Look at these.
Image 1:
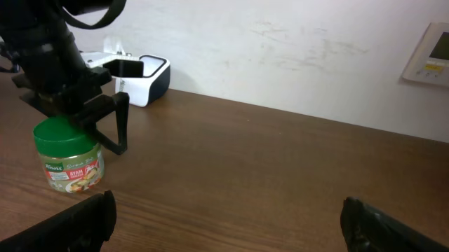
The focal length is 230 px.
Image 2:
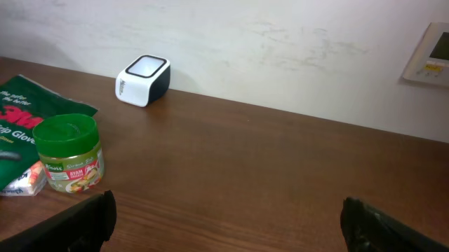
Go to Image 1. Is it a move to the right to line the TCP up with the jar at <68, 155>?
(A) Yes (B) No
B

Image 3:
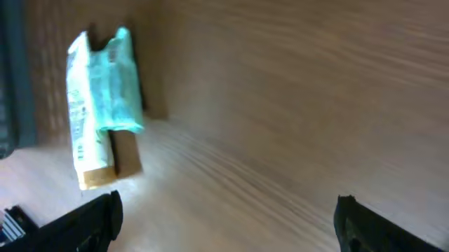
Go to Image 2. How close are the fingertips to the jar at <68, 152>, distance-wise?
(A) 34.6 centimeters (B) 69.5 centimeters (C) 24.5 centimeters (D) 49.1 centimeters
C

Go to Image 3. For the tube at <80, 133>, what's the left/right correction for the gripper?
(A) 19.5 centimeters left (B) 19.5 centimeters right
A

